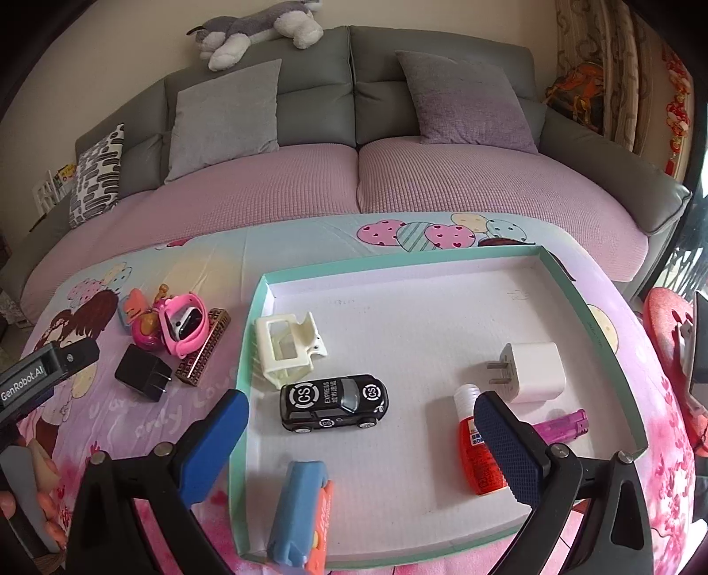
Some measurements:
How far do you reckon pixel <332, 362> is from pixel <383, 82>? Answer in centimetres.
95.7 cm.

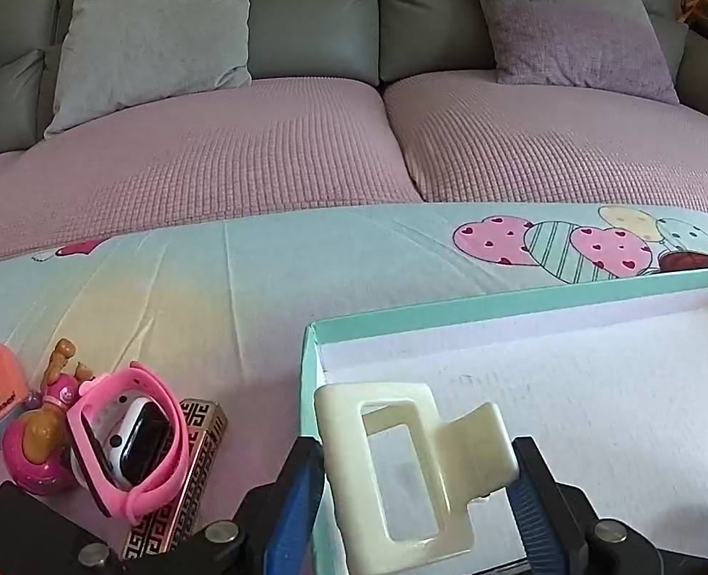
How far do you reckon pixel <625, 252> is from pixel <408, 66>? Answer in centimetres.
68.2 cm.

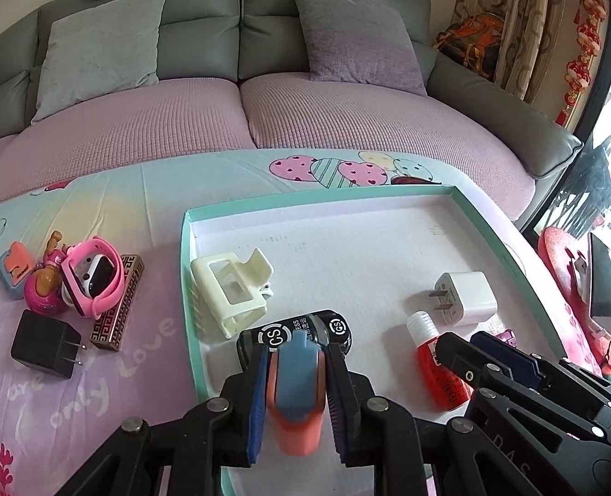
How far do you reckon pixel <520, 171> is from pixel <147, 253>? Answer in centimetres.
87.7 cm.

